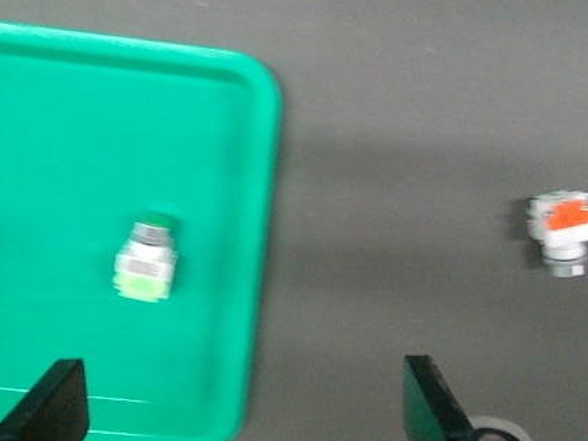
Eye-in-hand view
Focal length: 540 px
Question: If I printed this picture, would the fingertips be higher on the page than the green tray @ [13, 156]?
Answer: No

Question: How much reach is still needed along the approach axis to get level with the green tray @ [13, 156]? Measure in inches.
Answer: Roughly 9.9 inches

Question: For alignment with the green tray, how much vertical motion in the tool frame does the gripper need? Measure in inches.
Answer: Up: 2.5 inches

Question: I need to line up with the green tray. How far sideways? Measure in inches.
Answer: Left: 7.6 inches

